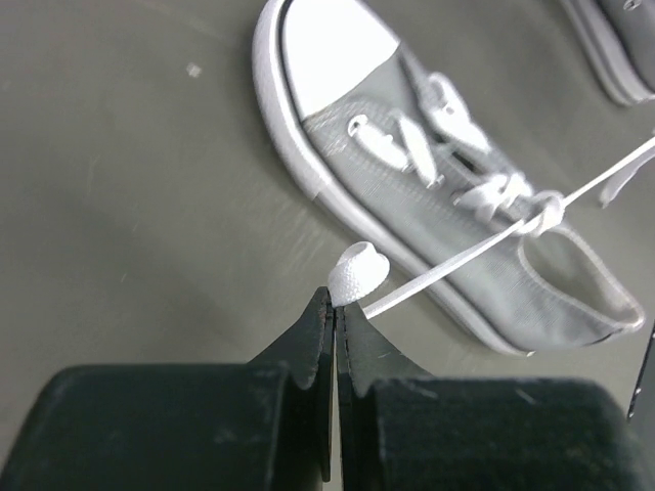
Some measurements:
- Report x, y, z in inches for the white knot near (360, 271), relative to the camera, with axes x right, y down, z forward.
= (0.3, 0.3, 4.6)
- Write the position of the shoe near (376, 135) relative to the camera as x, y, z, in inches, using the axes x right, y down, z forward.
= (0.8, -2.1, 7.5)
